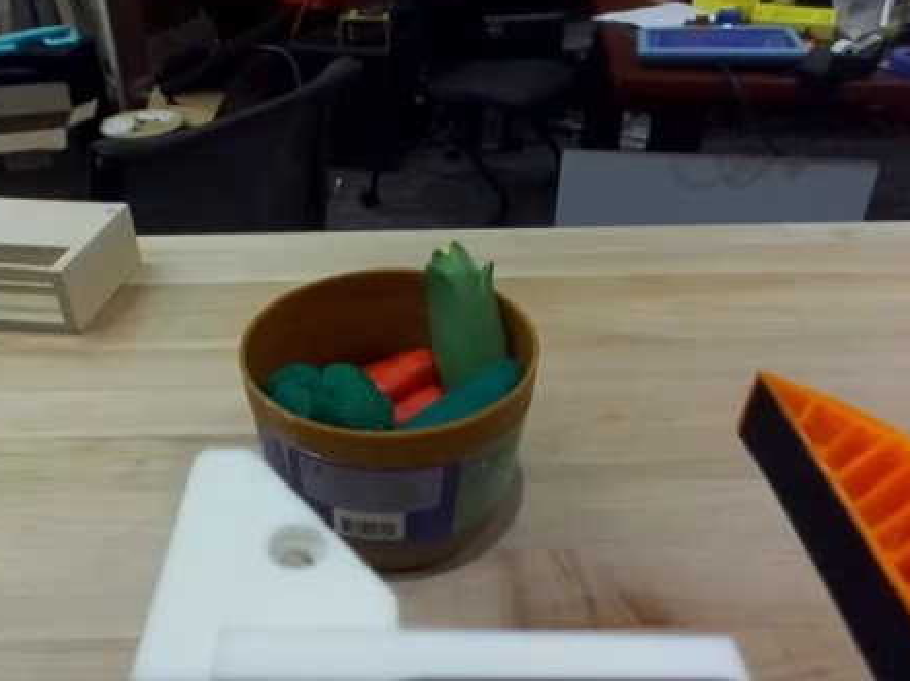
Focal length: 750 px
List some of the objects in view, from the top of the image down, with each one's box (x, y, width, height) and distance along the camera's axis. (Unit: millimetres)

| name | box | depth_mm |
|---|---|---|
| blue tablet | [636, 25, 173, 41] | 1476 |
| black office chair | [91, 58, 269, 177] | 1093 |
| cardboard box | [146, 88, 78, 40] | 2993 |
| green toy leek | [424, 241, 82, 148] | 364 |
| brown round container | [239, 270, 300, 300] | 323 |
| red toy vegetable | [364, 348, 75, 55] | 388 |
| green toy broccoli | [264, 364, 129, 66] | 344 |
| red toy vegetable | [393, 385, 50, 41] | 381 |

